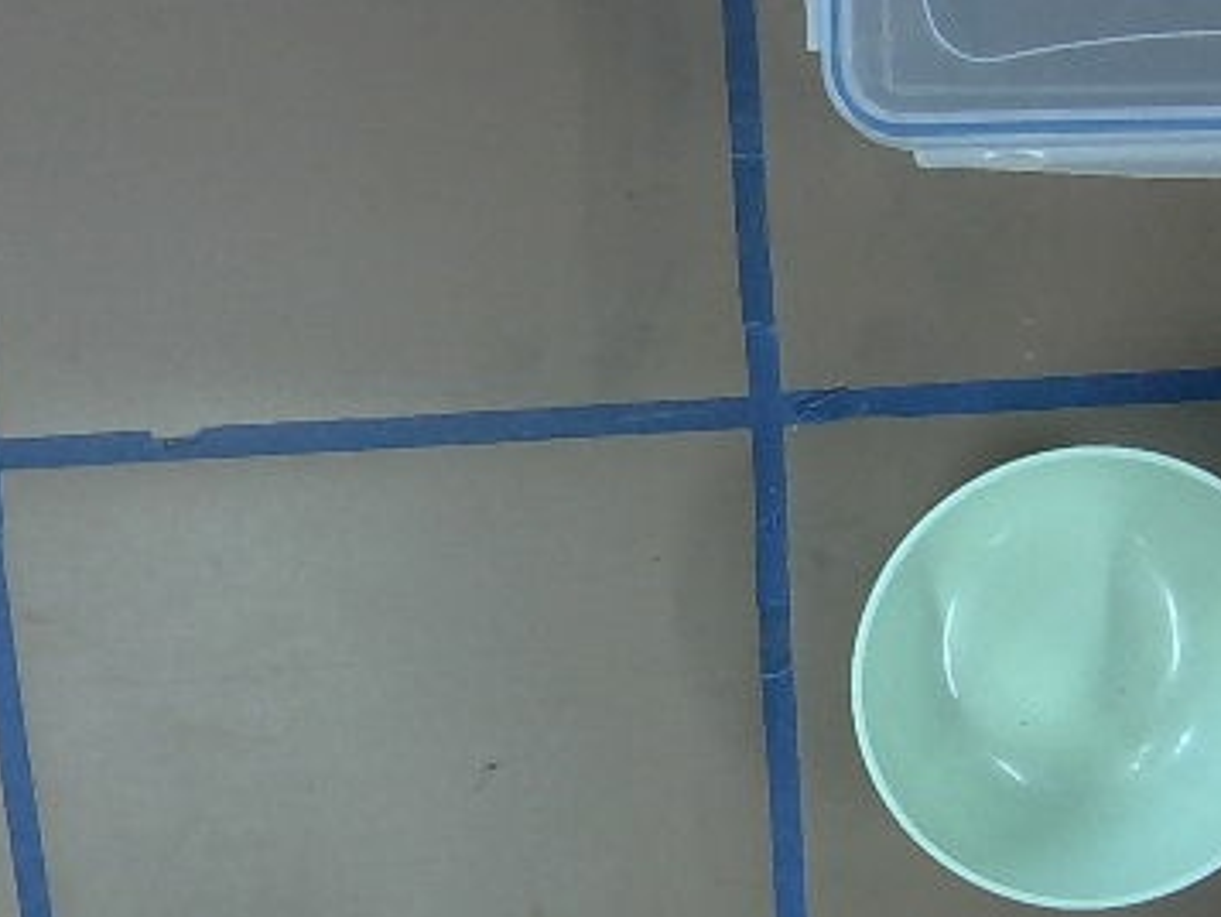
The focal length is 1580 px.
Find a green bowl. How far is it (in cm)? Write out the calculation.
Position in the image: (1089, 672)
Endpoints: (1091, 449), (1091, 908)
Size in pixels = 908 − 449 = 459 px
Actual size ≈ 13.4 cm
Distance from the camera = focal length × actual size / size in pixels = 1580 × 13.4 / 459 = 46.1 cm
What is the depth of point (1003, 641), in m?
0.500
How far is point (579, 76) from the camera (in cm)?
47.7
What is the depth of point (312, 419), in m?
0.494
